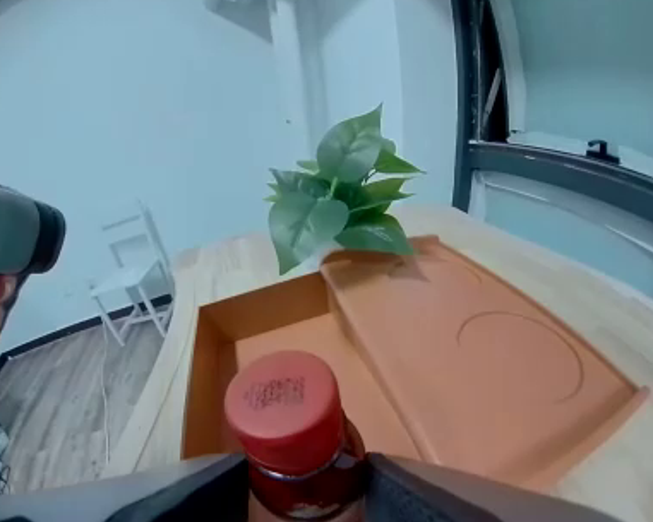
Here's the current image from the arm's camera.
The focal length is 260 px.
<question>Going by depth from the camera, is the open orange box near <271, 343> the nearer one relative to the small dark bottle near <300, 473>? Return a boolean.</question>
<answer>false</answer>
<question>Going by depth from the camera, is the point at <278, 324> the nearer one relative to the point at <131, 317>? Return a boolean.</question>
<answer>true</answer>
<question>Going by depth from the camera, is the point at <295, 480> the nearer one relative to the point at <74, 243>? Return a boolean.</question>
<answer>true</answer>
<question>Going by depth from the camera, is the point at <180, 165> the nearer one relative to the point at <545, 361>? Return a boolean.</question>
<answer>false</answer>
<question>The small dark bottle near <300, 473> from the open orange box near <271, 343>, distance? Answer in a sentence.</question>
<answer>They're about 20.6 centimeters apart.</answer>
<question>What's the range from the camera to the point at <482, 437>? Tell me briefly.</question>
<answer>About 8.9 centimeters from the camera.</answer>
